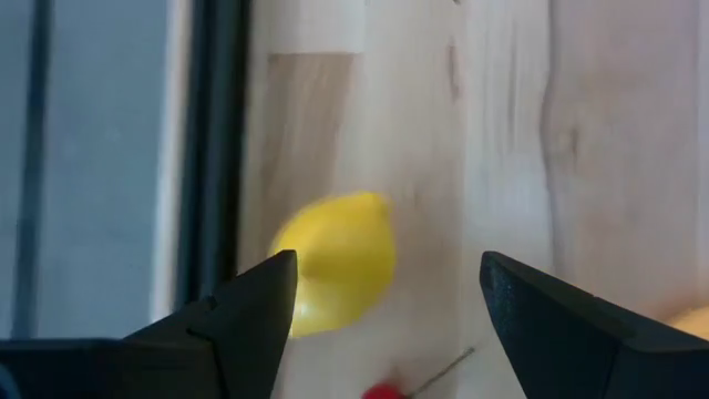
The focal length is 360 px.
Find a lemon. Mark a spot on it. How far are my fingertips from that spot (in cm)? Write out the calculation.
Where the fingertips would meet: pixel (390, 265), depth ≈ 11.0 cm
Lemon: pixel (334, 263), depth ≈ 13.2 cm
Ahead = object depth - fingertip depth = 13.2 - 11.0 = 2.2 cm
Right of the fingertips ≈ -1.9 cm
Down from the fingertips ≈ 0.3 cm
Total distance = √(ahead² + right² + down²) = √(2.2² + (-1.9)² + 0.3²) = 2.9 cm
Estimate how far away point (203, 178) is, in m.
0.150
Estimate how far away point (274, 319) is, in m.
0.084
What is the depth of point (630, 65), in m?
0.142
